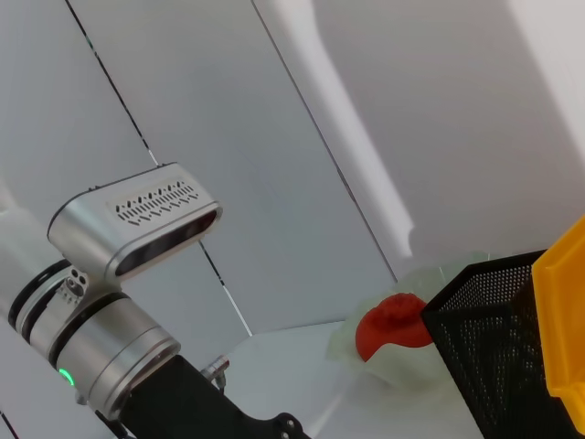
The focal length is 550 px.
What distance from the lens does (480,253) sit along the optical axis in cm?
62.3

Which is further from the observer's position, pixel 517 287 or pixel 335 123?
pixel 335 123

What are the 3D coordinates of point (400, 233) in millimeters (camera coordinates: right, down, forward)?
(128, 16, 693)

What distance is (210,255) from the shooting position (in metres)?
1.008

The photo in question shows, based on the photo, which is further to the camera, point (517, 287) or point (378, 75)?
point (378, 75)

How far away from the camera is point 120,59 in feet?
3.038

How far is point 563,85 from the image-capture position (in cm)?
49.6

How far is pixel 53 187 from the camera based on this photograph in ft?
2.921

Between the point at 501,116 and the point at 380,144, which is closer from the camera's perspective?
the point at 501,116

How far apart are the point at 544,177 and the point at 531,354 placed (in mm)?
265

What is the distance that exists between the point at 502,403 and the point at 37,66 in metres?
0.851

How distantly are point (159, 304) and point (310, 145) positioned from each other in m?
0.419

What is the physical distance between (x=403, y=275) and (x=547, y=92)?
0.973 ft

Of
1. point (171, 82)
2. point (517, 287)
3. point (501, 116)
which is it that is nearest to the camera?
point (517, 287)

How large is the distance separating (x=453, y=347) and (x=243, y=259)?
61.1 cm

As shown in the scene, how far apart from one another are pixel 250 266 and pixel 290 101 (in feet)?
1.082

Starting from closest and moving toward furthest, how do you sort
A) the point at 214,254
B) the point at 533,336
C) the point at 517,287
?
1. the point at 533,336
2. the point at 517,287
3. the point at 214,254

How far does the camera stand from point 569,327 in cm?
31.3

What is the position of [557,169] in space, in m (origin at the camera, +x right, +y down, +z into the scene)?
(0.246, -0.049, 0.531)

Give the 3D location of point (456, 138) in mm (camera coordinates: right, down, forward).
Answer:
(166, -87, 586)

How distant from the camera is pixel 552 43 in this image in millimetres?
487

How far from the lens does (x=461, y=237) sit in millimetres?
636

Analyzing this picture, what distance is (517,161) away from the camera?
1.812 ft
